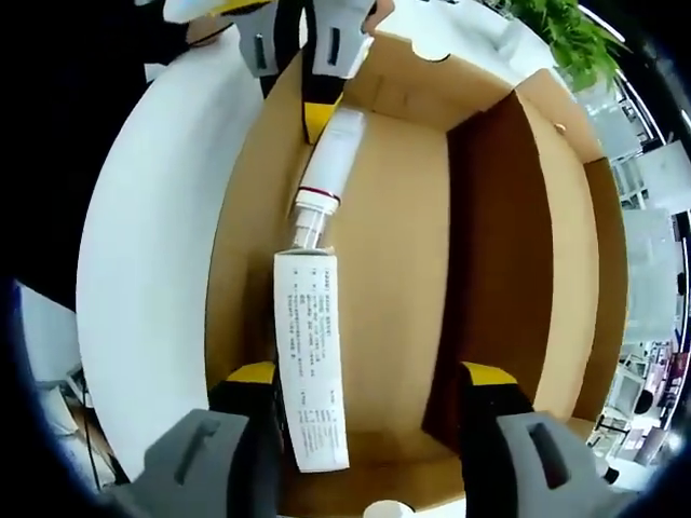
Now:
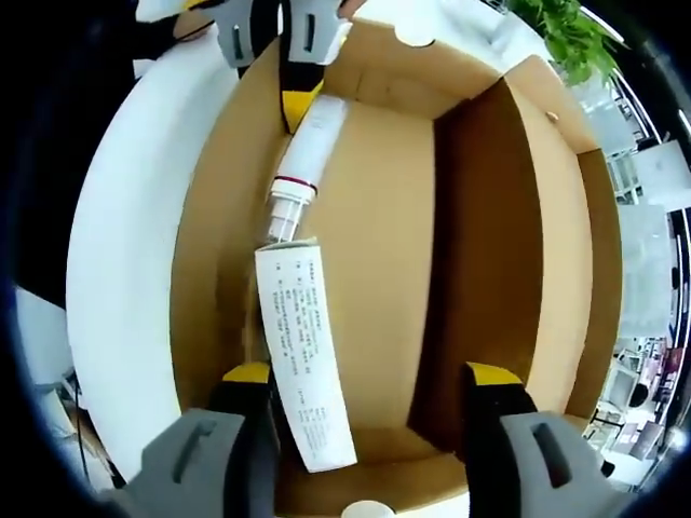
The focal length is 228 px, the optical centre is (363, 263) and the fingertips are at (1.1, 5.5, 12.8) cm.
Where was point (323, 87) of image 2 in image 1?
[342, 100]
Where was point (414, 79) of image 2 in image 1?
[429, 92]
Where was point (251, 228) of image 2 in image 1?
[276, 235]
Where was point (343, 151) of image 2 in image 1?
[363, 163]
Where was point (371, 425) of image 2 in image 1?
[386, 427]
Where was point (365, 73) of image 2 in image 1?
[382, 86]
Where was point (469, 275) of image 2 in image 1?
[483, 284]
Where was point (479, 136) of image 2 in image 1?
[492, 148]
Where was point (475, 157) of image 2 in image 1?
[488, 169]
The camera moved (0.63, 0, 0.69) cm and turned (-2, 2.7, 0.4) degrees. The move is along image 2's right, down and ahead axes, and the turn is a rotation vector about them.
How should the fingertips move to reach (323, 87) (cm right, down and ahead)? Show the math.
In image 1: (342, 100)
Lens distortion: too large to triangulate
Estimated depth ≈ 15.7 cm
Right of the camera ≈ -3.6 cm
Down from the camera ≈ -15.8 cm
Offset = (right, down, depth) - fingertips = (-3.6, -15.8, 15.7) - (1.1, 5.5, 12.8) = (-4.7, -21.3, 2.9) cm
Is that point where the fingertips would close? no
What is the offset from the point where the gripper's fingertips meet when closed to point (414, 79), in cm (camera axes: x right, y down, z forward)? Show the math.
In image 1: (429, 92)
Lens distortion: too large to triangulate
Estimated depth ≈ 13.5 cm
Right of the camera ≈ 4.1 cm
Down from the camera ≈ -14.8 cm
Offset = (right, down, depth) - fingertips = (4.1, -14.8, 13.5) - (1.1, 5.5, 12.8) = (3.0, -20.3, 0.7) cm
Is that point where the fingertips would close? no
